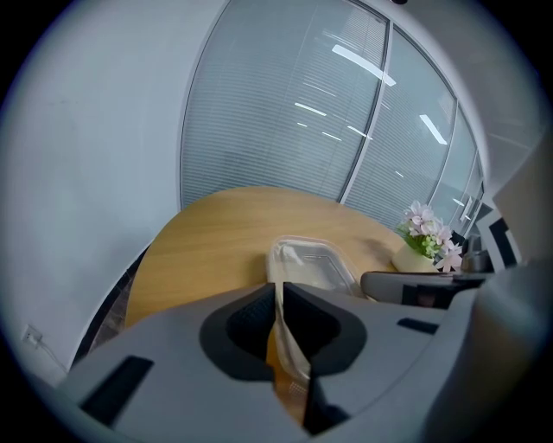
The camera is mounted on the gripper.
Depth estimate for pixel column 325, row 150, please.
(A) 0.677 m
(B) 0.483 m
(A) 0.677 m
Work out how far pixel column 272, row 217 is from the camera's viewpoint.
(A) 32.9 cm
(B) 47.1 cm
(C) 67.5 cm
(A) 32.9 cm
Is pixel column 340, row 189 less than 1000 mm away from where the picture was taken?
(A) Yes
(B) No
(A) Yes
